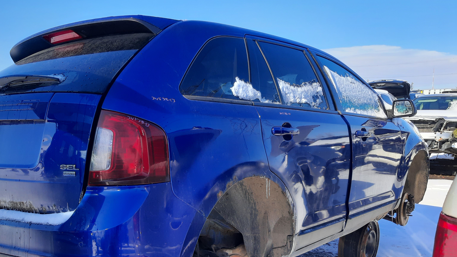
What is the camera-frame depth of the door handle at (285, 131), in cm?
225.1
